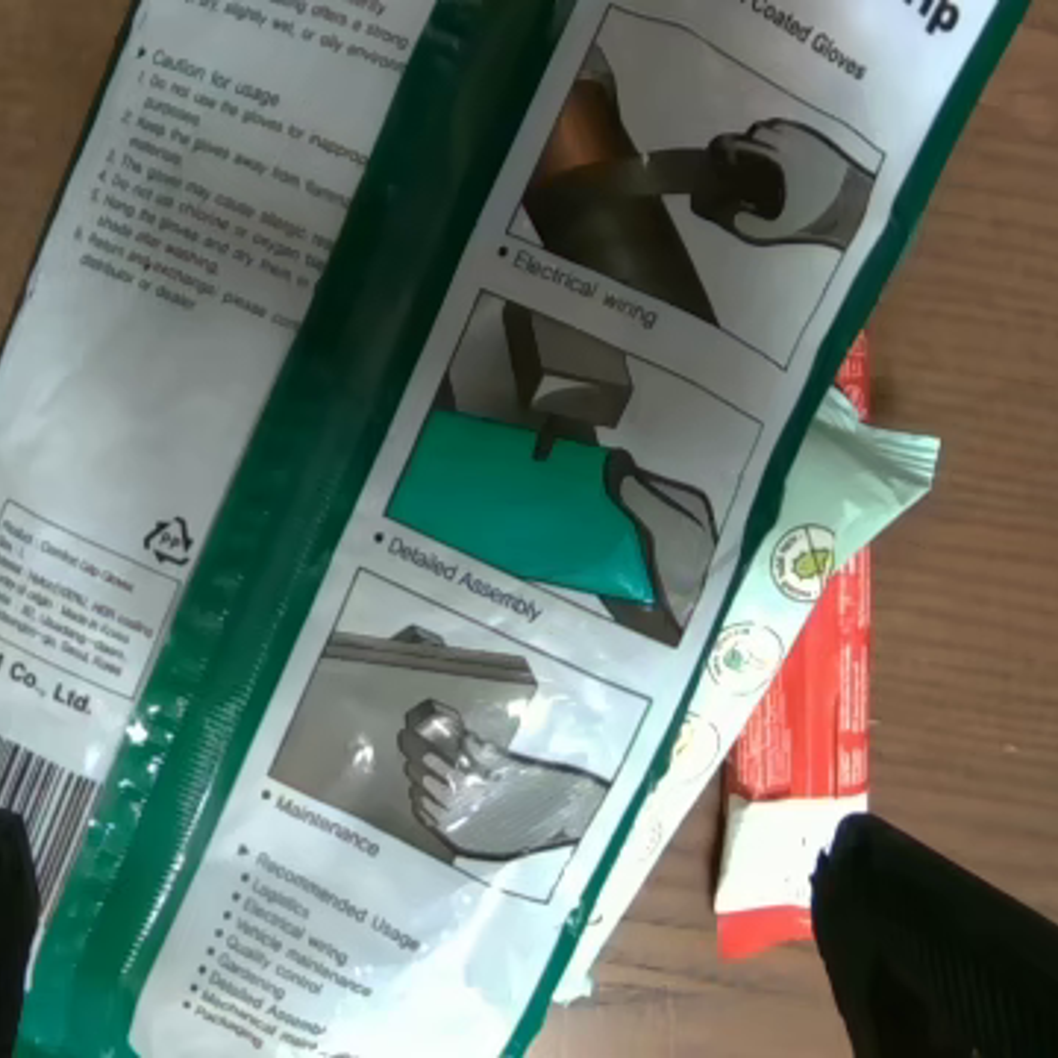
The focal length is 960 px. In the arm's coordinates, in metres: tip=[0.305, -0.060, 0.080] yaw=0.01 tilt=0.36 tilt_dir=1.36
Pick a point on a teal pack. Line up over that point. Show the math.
Teal pack: at (298, 648)
Spot straight below the gripper: (383, 705)
Error right in the image: about -0.013 m
Error up in the image: about 0.008 m
Image right, in the arm's axes = (cos(yaw), sin(yaw)) = (cos(0.01), sin(0.01)) = (1.000, 0.010)
Image up, in the arm's axes = (-sin(yaw), cos(yaw)) = (-0.010, 1.000)
Move = error right * image right + error up * image up = -0.013 * (1.000, 0.010) + 0.008 * (-0.010, 1.000) = (-0.013, 0.008) m
Goal = tip + move = (0.305, -0.060) + (-0.013, 0.008) = (0.292, -0.052) m
Distance to move = sqrt((-0.013)^2 + 0.008^2) = 0.015 m
Lined up before the move (within 0.02 m)? 0.015 < 0.02, so yes
